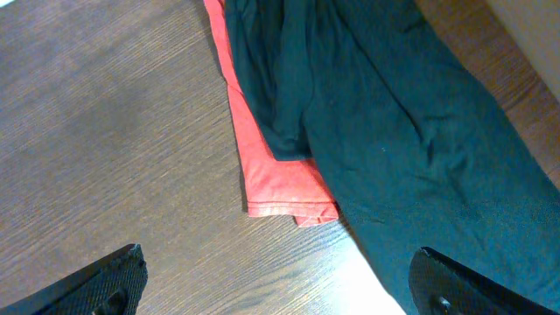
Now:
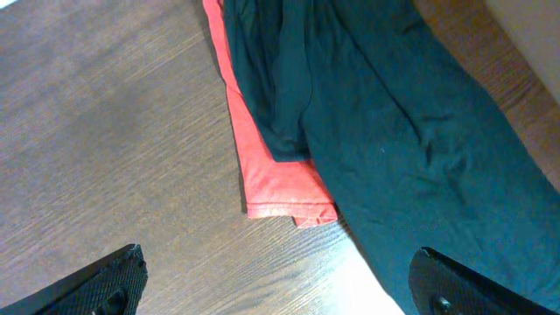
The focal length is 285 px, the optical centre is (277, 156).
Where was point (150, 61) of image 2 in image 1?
[151, 60]
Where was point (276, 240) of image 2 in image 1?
[276, 239]
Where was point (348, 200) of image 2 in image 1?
[349, 199]
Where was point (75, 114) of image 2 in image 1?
[76, 112]
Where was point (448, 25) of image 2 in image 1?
[449, 24]
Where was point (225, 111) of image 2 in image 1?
[226, 110]
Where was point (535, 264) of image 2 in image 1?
[536, 264]
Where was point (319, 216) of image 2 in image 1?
[320, 215]
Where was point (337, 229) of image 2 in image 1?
[338, 228]
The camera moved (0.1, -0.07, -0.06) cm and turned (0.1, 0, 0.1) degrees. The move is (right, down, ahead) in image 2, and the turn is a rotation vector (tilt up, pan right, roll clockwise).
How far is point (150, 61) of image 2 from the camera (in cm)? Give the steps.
Same point in image 1: (151, 60)
Lens distortion: small
Corrected for the turn = (151, 60) rotated by (-0.1, 0, -0.1) degrees = (151, 61)
Shift in x = 151 − 150 = 1 px, too small to triangulate
Depth by eye ≈ 31.7 cm
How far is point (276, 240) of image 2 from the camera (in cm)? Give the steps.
Same point in image 1: (276, 239)
Lens distortion: small
Corrected for the turn = (276, 239) rotated by (-0.1, 0, -0.1) degrees = (276, 240)
Shift in x = 276 − 276 = 0 px, too small to triangulate
Depth by eye ≈ 30.5 cm
